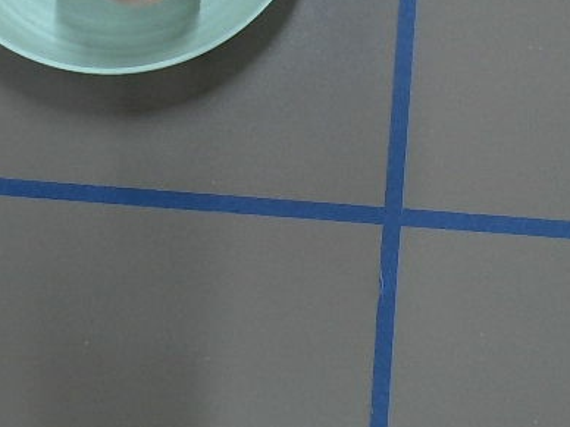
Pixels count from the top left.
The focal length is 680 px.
How far does the camera sit from the spot at column 335, row 376? Use a full sentence.
Answer: The z-distance from the camera to the spot at column 335, row 376 is 390mm.
How far does the camera sit from the spot at column 338, row 99? Use a full sentence.
Answer: The z-distance from the camera to the spot at column 338, row 99 is 409mm.
How far does the camera sit from the spot at column 21, row 112? Use a full sentence.
Answer: The z-distance from the camera to the spot at column 21, row 112 is 395mm.
How far does the camera sit from the spot at column 191, row 181? Use a full sentence.
Answer: The z-distance from the camera to the spot at column 191, row 181 is 397mm.
How far does the camera sit from the spot at column 569, row 235? Use a full sentence.
Answer: The z-distance from the camera to the spot at column 569, row 235 is 409mm.
How far does the camera sit from the spot at column 417, row 137? Use a full sentence.
Answer: The z-distance from the camera to the spot at column 417, row 137 is 410mm.
what depth is the spot at column 47, row 182 at
Use a full sentence.
Answer: In this image, the depth of the spot at column 47, row 182 is roughly 391mm.
Next, the distance between the spot at column 21, row 112 and the spot at column 47, row 182. Use a full sentence.
Answer: The vector from the spot at column 21, row 112 to the spot at column 47, row 182 has a length of 45mm.
